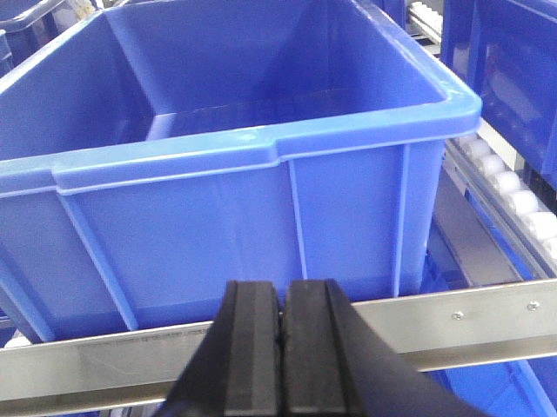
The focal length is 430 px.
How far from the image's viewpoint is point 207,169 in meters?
0.241

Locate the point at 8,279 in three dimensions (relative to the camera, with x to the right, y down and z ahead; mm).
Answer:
(-183, 58, 293)

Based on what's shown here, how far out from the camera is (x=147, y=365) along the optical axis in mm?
333

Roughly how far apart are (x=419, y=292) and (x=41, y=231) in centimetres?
27.2

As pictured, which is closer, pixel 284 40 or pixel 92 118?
pixel 92 118

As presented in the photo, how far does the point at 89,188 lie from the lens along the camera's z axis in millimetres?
241

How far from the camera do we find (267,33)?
635 mm

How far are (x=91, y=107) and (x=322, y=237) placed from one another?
14.73 inches

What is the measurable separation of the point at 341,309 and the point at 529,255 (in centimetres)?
38.8

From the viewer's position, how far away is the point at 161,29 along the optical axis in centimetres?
63.3

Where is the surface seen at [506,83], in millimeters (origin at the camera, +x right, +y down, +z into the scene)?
(264, -128, 505)

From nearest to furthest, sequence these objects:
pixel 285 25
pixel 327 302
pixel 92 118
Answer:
pixel 327 302 < pixel 92 118 < pixel 285 25

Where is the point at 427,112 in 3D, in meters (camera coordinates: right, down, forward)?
(0.083, -0.045, 0.240)

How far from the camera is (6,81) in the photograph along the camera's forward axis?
1.248 feet

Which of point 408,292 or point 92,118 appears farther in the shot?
point 92,118

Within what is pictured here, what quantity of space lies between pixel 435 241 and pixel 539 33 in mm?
231

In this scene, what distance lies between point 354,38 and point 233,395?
0.460 metres

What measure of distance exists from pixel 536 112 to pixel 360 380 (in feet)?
1.545

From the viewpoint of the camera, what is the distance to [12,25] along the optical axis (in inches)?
24.94

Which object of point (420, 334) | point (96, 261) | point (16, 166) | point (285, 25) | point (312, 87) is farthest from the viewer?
point (312, 87)

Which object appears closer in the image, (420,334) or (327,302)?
(327,302)

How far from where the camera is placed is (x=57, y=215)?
0.264 meters

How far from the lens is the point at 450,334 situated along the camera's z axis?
35.1 centimetres
